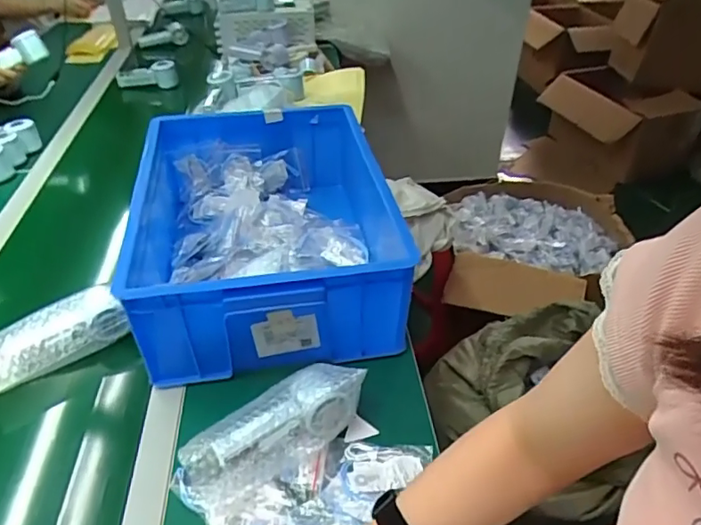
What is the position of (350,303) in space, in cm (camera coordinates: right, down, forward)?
(0.0, 5.0, 64.9)

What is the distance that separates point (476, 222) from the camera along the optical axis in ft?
5.197

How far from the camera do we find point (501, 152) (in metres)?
2.424

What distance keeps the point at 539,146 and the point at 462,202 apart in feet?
3.731

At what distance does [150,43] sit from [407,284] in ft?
4.580

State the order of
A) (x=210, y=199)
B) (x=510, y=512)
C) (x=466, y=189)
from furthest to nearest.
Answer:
(x=466, y=189)
(x=210, y=199)
(x=510, y=512)

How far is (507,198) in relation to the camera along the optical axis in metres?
1.640

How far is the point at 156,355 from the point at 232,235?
242mm

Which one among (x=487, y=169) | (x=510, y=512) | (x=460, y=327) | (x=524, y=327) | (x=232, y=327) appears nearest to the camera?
(x=510, y=512)

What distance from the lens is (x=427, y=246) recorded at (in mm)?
1175

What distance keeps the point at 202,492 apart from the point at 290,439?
4.03 inches

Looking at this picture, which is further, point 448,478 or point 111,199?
point 111,199

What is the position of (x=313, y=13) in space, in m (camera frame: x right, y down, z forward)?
(-0.096, -0.637, 1.385)

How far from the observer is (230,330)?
65.1 centimetres

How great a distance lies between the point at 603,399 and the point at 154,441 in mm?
529

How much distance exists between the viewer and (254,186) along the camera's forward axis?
98.4 cm

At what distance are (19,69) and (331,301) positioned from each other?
1042mm

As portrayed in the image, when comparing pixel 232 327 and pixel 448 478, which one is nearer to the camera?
pixel 448 478

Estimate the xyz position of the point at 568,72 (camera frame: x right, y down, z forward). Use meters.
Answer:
(1.021, -0.890, 2.531)

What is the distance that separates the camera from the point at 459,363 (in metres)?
1.109

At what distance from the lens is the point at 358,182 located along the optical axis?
3.262 feet

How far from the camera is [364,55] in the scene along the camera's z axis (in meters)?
1.590

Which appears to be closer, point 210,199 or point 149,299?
point 149,299
